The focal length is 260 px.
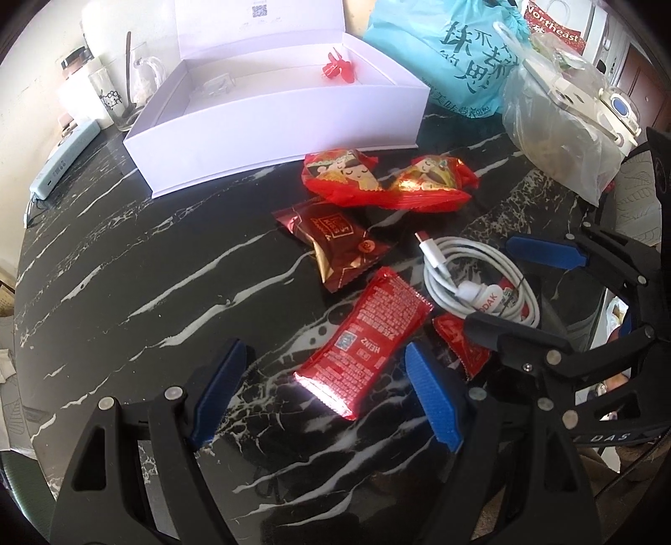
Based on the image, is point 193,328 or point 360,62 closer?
point 193,328

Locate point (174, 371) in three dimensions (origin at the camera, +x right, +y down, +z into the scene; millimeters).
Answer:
(-82, 55, 114)

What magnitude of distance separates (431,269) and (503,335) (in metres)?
0.05

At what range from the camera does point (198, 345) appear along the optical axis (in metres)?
0.12

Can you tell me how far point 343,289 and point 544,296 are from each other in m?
0.15

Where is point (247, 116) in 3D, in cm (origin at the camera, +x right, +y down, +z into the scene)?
(-5.1, -9.8, 13.9)

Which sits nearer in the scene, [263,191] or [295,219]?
[295,219]

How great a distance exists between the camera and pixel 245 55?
0.24 meters

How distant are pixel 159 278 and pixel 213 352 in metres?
0.06

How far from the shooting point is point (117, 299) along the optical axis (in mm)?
131

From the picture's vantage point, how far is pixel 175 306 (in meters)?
0.13

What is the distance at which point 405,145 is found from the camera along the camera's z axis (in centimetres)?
19.1

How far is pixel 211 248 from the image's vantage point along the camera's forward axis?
5.82 inches

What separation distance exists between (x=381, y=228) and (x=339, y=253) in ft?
0.13

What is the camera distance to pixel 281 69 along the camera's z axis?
27.2 cm

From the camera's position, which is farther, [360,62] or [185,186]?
[360,62]

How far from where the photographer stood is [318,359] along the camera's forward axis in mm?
113

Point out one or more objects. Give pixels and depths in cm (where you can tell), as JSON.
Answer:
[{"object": "red Heinz sachet", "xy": [363, 346], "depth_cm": 11.2}, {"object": "black marble table", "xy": [139, 268], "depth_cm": 14.1}, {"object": "open white box", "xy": [269, 113], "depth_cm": 14.1}, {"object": "dark red snack packet", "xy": [336, 247], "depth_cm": 13.2}, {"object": "teal plastic bag", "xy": [457, 55]}, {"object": "clear bag", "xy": [562, 138]}]
